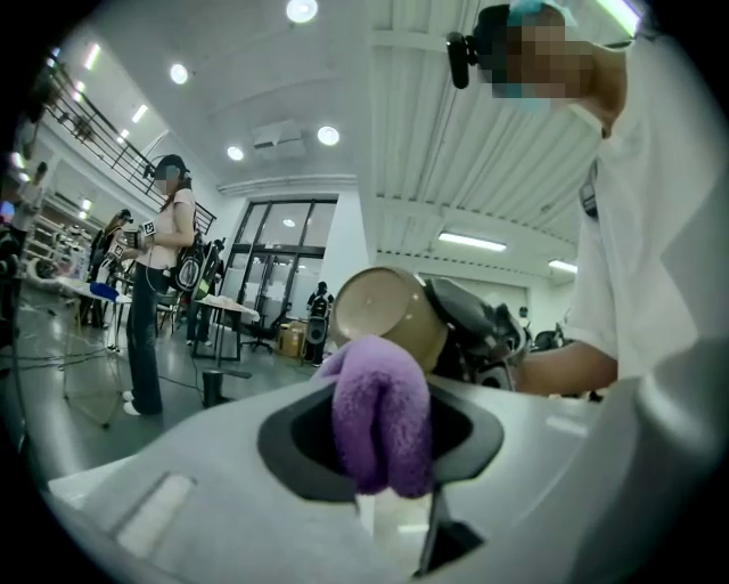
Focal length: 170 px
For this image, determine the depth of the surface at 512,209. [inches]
79.6 in.
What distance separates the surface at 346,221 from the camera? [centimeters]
448.1 cm.
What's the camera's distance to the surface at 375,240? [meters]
3.306 m.
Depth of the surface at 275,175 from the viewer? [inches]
172.7 in.
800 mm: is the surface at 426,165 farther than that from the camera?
Yes.
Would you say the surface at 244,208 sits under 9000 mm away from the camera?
Yes.
